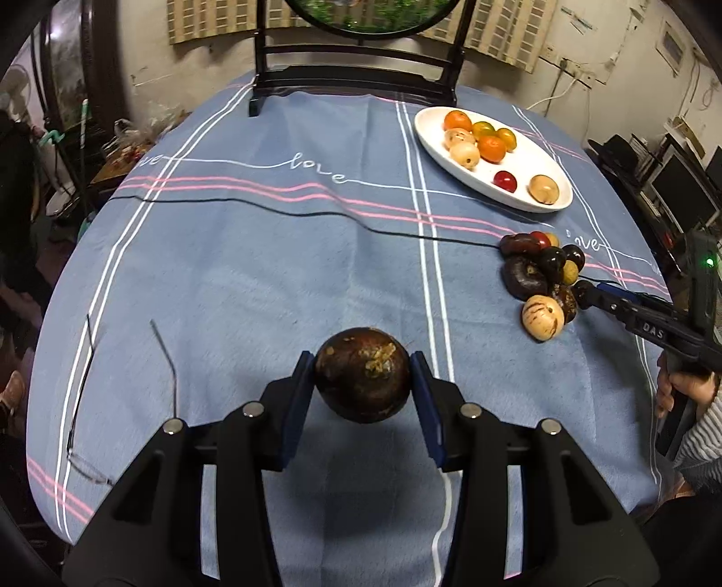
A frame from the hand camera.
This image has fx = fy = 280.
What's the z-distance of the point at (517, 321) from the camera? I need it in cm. 21.8 cm
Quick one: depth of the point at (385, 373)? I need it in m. 0.106 m
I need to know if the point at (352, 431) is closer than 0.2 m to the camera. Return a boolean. true
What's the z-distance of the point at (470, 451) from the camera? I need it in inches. 2.4 in
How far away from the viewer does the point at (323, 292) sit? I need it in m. 0.206 m
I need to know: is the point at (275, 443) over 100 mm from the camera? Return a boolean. false
